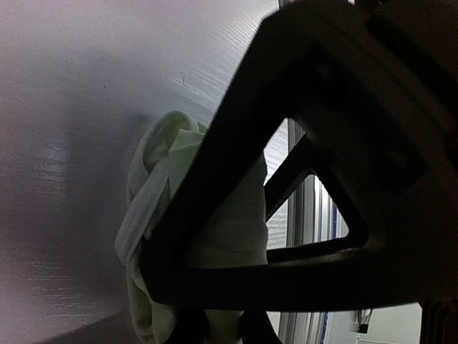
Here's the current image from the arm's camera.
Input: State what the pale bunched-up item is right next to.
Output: The black gripper finger
Input: distance left right from fingers to the point at [154, 188]? Measure in centimetres. Round it. Leave out the unit. Positive means right.
Output: -2
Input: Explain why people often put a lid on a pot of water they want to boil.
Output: The lid traps heat, so the water boils sooner.
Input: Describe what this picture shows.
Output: A black robotic gripper is holding or pressing against a bunched-up pale cloth in front of a smooth, light-coloured surface in dim light.
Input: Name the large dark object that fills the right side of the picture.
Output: A black gripper
